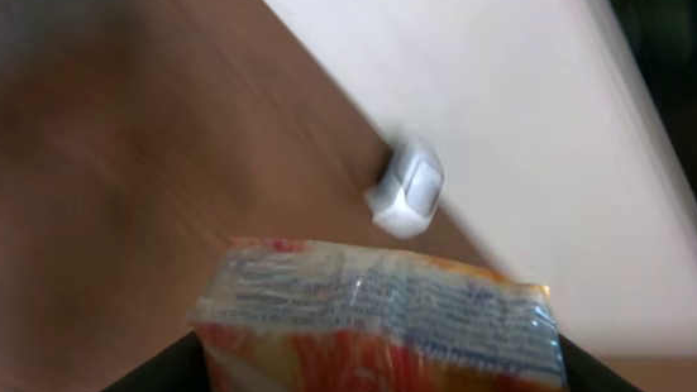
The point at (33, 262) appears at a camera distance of 361 mm.
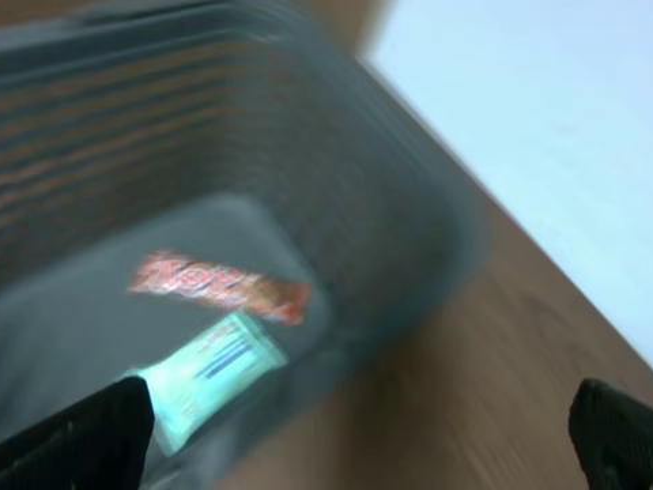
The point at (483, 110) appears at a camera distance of 672 mm.
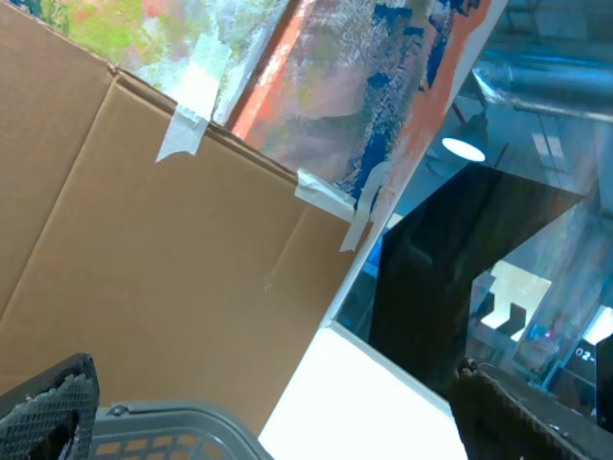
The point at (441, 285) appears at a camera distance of 807 mm.
